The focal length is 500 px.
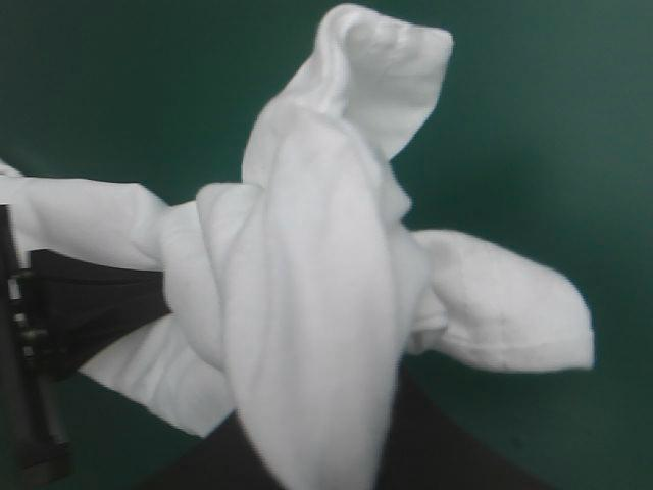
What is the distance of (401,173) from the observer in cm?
23.4

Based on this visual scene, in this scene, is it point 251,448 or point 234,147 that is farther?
point 234,147

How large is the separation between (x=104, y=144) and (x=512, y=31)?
0.845ft

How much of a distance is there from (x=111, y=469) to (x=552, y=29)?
35.2cm

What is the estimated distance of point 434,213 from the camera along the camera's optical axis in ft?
0.742

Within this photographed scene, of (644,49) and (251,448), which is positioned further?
(644,49)

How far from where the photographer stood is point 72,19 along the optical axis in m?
0.349

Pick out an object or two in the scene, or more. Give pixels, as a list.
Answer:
- bunched T-shirt (305, 286)

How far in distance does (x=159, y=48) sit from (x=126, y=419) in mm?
233

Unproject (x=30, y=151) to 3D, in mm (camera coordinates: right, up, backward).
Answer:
(-219, 52, -377)

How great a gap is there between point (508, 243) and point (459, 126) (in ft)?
0.178

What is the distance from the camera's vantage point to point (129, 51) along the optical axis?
0.321 metres

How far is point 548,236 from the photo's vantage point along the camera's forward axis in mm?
203

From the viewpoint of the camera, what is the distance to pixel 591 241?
0.196 m

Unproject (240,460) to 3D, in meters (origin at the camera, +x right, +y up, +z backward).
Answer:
(-0.011, -0.031, -0.065)

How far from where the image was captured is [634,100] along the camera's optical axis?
0.615 ft

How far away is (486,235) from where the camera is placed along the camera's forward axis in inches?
8.46

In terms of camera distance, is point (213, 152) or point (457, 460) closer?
point (457, 460)
